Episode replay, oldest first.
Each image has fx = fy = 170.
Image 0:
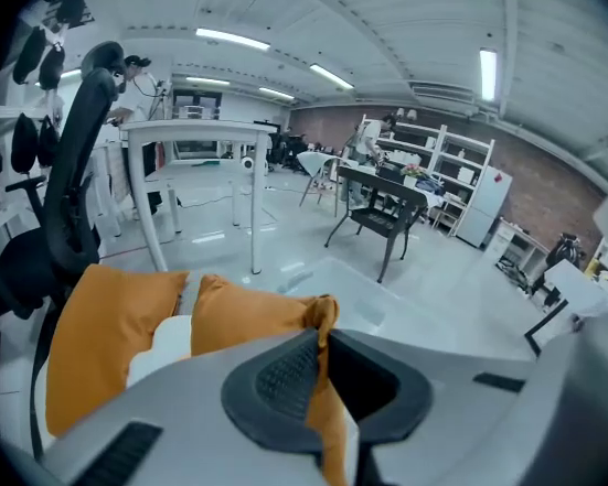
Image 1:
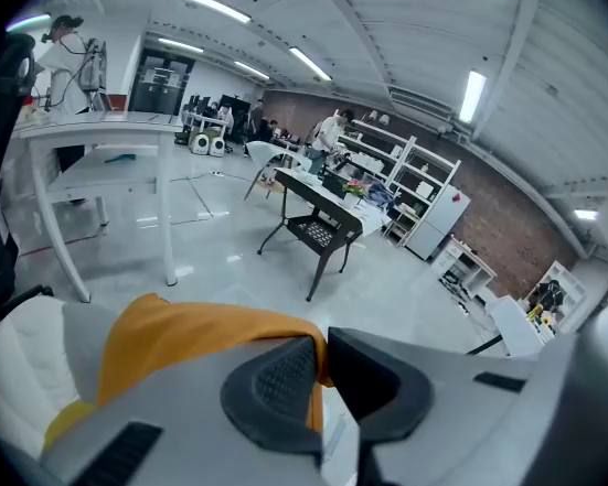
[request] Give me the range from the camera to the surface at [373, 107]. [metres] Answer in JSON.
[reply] {"answer_m": 3.28}
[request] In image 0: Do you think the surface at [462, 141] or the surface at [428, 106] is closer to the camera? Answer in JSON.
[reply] {"answer": "surface at [462, 141]"}
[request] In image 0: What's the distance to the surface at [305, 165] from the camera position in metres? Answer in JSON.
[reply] {"answer_m": 1.84}
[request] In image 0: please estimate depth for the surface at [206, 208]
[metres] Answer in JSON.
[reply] {"answer_m": 1.76}
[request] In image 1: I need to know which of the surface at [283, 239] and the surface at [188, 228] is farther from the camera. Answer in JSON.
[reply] {"answer": "surface at [283, 239]"}
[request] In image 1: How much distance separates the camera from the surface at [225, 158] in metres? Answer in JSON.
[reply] {"answer_m": 3.41}
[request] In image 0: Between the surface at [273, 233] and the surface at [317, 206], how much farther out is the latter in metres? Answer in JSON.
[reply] {"answer_m": 0.87}
